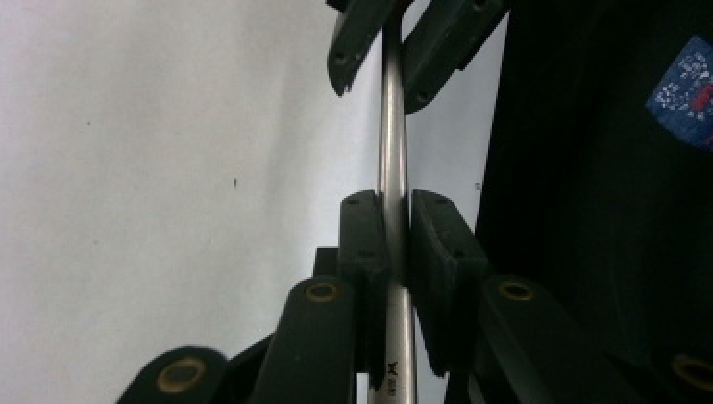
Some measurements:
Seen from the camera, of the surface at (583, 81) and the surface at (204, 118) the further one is the surface at (583, 81).
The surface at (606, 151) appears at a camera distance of two hundred seven millimetres.
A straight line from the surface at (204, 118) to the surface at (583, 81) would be one hundred ninety-five millimetres long.
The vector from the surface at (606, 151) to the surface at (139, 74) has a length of two hundred sixteen millimetres.
